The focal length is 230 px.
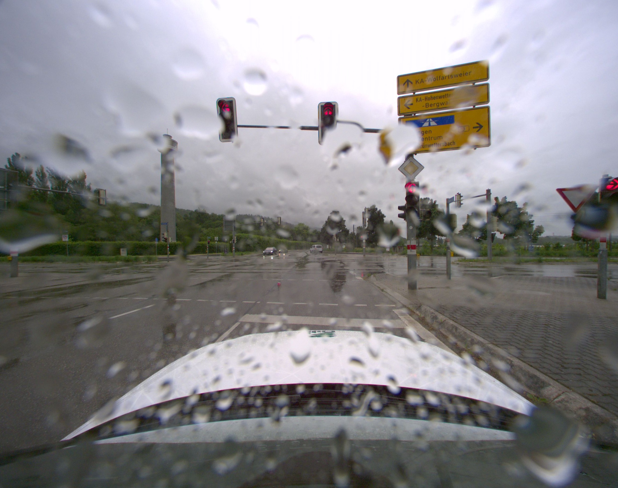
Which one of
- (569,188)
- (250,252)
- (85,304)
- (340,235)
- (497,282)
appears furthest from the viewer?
(340,235)

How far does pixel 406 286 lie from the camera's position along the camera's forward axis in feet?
25.5

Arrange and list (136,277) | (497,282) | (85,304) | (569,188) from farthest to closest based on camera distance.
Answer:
(136,277) → (497,282) → (569,188) → (85,304)

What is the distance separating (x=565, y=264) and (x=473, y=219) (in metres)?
39.9

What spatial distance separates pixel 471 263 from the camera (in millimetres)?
17039

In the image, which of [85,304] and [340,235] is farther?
[340,235]

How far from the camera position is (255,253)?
152 feet

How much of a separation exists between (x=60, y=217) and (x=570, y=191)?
119650 millimetres

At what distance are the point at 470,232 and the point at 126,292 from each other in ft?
193

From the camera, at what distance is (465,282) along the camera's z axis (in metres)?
8.80

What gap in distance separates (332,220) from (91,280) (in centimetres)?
4492

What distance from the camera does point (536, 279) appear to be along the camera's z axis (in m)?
9.17

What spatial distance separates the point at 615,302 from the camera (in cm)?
595

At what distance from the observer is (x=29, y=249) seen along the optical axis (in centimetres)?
3908

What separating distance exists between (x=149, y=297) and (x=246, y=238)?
144ft

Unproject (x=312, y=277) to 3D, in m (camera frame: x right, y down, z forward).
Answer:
(-0.02, 1.57, 10.39)

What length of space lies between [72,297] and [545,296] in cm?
1422

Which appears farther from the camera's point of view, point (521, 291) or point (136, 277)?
point (136, 277)

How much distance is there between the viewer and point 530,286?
25.6 feet

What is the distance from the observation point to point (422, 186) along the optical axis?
24.9 ft

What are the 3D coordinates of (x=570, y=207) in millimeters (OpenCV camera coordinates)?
(7450, -1014, 6692)

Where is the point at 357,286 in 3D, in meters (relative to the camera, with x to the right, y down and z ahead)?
(1.60, 1.58, 8.39)
